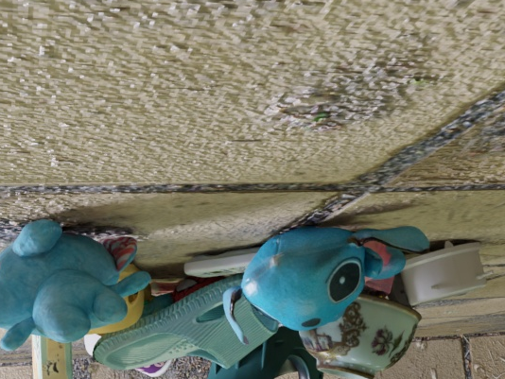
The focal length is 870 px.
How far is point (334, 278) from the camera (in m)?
0.817
